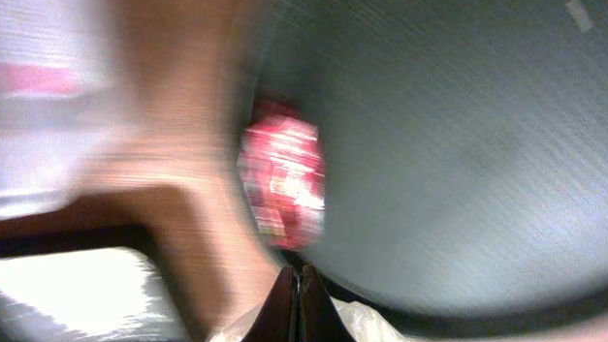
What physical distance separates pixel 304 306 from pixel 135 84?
0.208 meters

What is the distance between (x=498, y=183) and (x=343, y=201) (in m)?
0.112

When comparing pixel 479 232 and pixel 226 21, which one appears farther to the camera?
pixel 479 232

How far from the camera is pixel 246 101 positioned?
20.9cm

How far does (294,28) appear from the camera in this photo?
188 mm

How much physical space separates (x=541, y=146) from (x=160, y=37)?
262mm

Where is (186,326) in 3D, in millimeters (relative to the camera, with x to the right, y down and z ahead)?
(-122, 163, 326)

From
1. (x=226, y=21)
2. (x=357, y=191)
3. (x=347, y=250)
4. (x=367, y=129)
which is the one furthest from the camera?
(x=347, y=250)

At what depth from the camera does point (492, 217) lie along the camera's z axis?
23.9 centimetres

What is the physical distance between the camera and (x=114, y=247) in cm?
26.8

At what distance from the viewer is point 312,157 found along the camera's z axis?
22.0 centimetres

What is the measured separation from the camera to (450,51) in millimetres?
188

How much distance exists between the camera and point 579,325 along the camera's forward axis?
0.273 metres

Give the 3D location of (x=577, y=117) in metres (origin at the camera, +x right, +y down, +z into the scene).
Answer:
(0.174, -0.034, 0.199)

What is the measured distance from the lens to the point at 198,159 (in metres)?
0.239

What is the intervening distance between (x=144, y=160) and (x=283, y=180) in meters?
0.118

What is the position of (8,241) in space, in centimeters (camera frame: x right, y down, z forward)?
(-27.1, 6.5, 28.4)

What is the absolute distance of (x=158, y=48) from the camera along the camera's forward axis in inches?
8.03

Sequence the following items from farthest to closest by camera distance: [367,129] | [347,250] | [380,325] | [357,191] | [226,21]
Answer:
[380,325]
[347,250]
[357,191]
[367,129]
[226,21]

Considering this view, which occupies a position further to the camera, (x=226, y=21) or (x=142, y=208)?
(x=142, y=208)

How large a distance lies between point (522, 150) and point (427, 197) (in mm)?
69

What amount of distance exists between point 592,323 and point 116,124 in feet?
1.390

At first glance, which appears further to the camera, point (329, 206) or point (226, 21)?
point (329, 206)
